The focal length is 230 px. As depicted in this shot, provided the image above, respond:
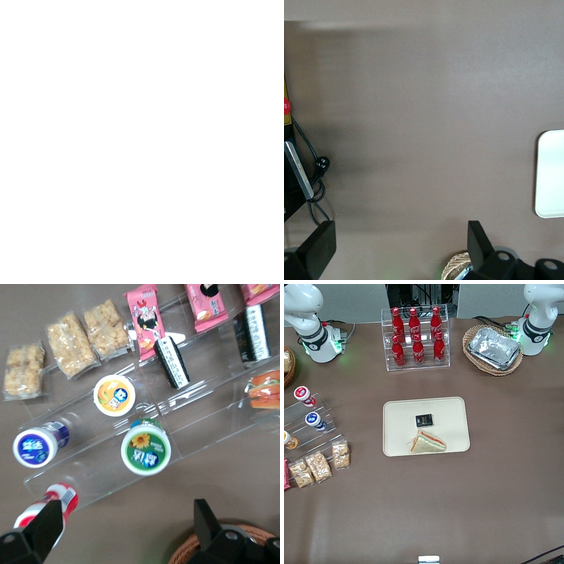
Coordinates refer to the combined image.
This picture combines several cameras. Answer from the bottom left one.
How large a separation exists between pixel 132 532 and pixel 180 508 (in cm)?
12.5

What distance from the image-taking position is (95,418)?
0.471 m

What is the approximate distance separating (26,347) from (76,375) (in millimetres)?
107

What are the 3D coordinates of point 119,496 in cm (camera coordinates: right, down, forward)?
(-4.6, 16.1, 50.4)

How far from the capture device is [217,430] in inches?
18.64

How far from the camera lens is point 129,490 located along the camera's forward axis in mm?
501

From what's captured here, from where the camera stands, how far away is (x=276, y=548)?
8.6 centimetres

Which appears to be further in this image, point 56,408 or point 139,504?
point 139,504

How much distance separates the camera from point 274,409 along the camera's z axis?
284 millimetres

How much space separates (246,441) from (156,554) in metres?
0.333

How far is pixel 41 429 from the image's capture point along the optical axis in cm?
31.7

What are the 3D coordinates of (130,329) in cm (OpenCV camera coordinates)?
(-1.8, -18.1, 42.9)

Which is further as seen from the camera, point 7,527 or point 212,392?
point 7,527

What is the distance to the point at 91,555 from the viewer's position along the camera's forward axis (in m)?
0.528

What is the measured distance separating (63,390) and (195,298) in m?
0.303

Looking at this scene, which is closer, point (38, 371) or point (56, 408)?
point (38, 371)

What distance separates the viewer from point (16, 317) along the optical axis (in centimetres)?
44.4
